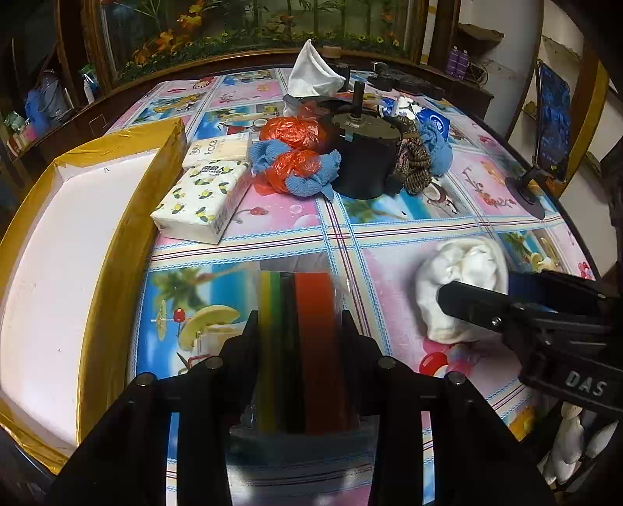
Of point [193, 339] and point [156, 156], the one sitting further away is point [156, 156].
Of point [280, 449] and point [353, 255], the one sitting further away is point [353, 255].
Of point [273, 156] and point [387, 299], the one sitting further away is point [273, 156].
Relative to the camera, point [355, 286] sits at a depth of 0.143 m.
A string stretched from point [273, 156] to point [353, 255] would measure 0.098 m.
